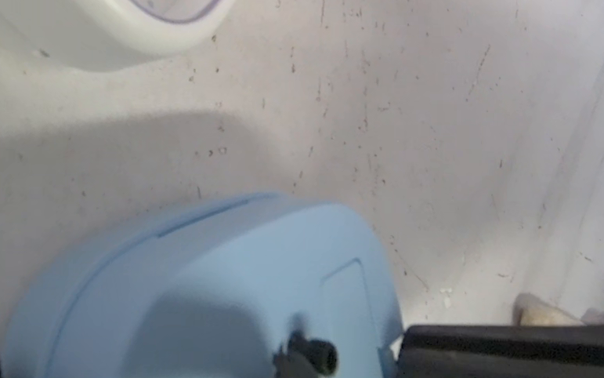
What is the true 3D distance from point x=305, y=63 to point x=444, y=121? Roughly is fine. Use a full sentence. The straight-line distance between point x=305, y=63 and point x=444, y=121 is 11 cm.
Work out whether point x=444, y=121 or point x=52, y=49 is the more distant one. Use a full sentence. Of point x=444, y=121 and point x=52, y=49, the one farther from the camera is point x=444, y=121.
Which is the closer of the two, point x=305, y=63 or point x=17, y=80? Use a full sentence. Measured from the camera, the closer of point x=305, y=63 and point x=17, y=80 is point x=17, y=80.
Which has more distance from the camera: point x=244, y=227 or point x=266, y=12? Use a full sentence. Comparing point x=266, y=12 with point x=244, y=227, the object at greater depth is point x=266, y=12.
